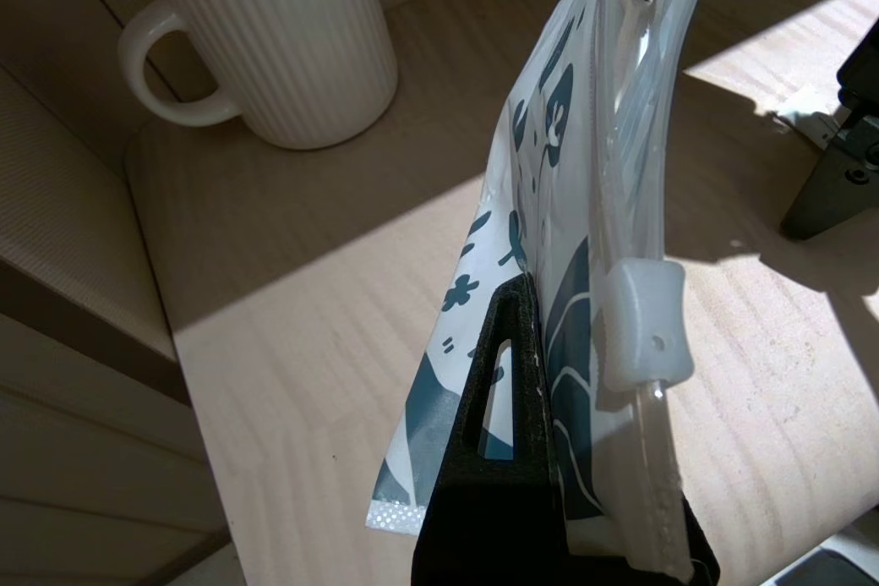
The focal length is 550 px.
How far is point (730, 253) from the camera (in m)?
0.242
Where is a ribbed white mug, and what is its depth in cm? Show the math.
Pixel: (292, 68)
Edge pixels: (122, 75), (397, 75)
Size in pixels = 397 - 122 = 275 px
Real size ≈ 12.6 cm
Depth = focal length × real size / size in pixels = 550 × 12.6 / 275 = 25.2 cm
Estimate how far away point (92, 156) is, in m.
0.286
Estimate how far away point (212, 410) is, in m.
0.240
